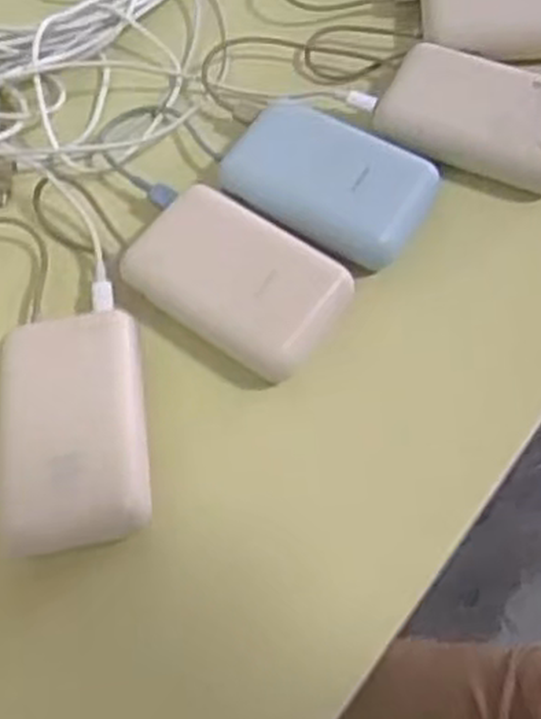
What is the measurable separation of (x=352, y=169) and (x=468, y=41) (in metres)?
0.107

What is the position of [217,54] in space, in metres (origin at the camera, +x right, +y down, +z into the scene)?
(-0.031, -0.177, 0.493)

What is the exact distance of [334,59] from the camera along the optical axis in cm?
48.2

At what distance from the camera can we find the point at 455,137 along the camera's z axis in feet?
1.402

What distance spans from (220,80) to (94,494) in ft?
0.807

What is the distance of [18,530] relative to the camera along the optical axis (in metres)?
0.373

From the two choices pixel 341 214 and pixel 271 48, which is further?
pixel 271 48

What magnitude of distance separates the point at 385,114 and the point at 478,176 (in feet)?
0.190

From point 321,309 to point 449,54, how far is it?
0.165 meters

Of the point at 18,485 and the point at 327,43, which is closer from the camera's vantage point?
the point at 18,485

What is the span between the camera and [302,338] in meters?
0.395

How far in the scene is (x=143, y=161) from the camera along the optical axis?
0.468 meters

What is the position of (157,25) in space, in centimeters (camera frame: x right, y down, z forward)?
(-6.9, -20.1, 51.3)

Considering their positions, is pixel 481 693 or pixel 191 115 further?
pixel 481 693

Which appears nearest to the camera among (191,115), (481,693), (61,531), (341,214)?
(61,531)

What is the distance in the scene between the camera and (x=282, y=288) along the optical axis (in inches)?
15.78

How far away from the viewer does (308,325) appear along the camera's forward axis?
1.301 ft

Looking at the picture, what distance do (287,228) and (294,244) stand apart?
12 mm

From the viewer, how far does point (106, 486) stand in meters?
0.376

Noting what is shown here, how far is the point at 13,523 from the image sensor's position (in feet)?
1.224

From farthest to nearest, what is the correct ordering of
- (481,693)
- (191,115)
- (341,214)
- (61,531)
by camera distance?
(481,693), (191,115), (341,214), (61,531)

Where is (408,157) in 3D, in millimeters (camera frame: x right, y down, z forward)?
(69, -102, 428)

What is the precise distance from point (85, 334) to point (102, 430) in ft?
0.150
